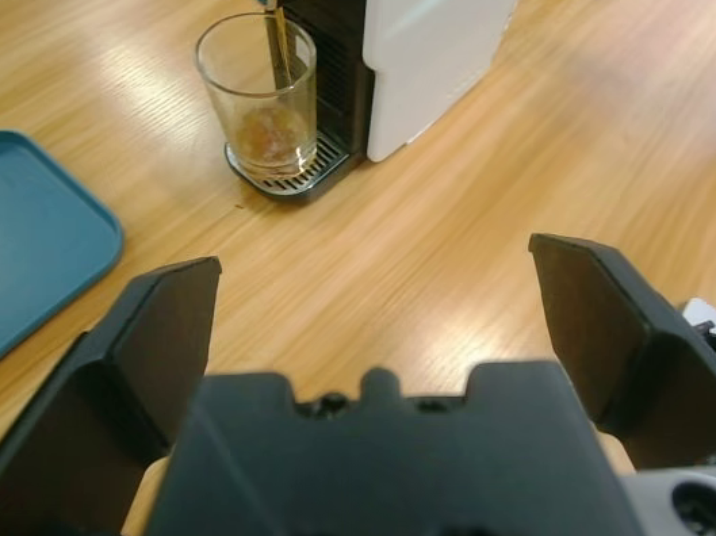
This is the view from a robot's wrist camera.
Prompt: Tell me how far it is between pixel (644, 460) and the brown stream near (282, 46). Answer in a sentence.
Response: From pixel (644, 460) to the brown stream near (282, 46) it is 12.1 inches.

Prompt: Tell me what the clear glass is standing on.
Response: The clear glass is standing on the drip tray of the black and white machine.

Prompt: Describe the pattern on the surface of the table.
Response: The table has a light wood-grain pattern.

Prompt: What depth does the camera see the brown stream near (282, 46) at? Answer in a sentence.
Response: From the look of it, the brown stream near (282, 46) is 11.4 inches from the camera.

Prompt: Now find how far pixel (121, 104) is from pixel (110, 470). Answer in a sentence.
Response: As the crow flies, pixel (110, 470) to pixel (121, 104) is 15.0 inches.

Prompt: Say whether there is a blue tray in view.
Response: Yes, part of a blue tray is visible at the left edge.

